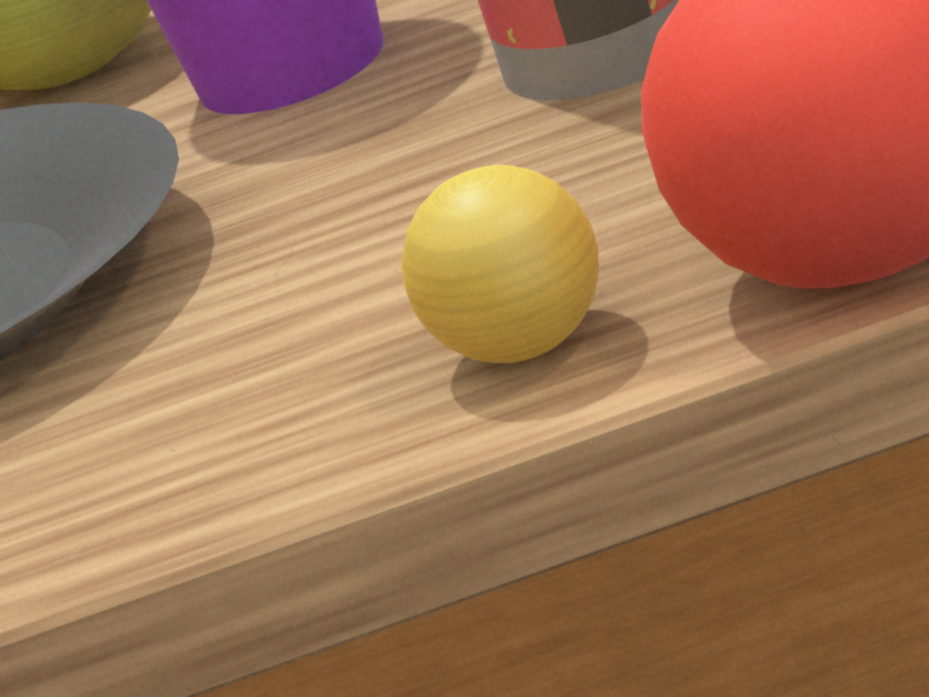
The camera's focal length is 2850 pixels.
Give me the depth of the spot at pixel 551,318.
Approx. 603 millimeters.

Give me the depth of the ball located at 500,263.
Approx. 596 millimeters.

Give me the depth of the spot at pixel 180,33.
Approx. 794 millimeters.

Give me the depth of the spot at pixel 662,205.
Approx. 669 millimeters.

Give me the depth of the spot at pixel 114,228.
Approx. 724 millimeters.

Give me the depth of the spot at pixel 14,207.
Approx. 775 millimeters.

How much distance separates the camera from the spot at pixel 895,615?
Approx. 1608 millimeters.

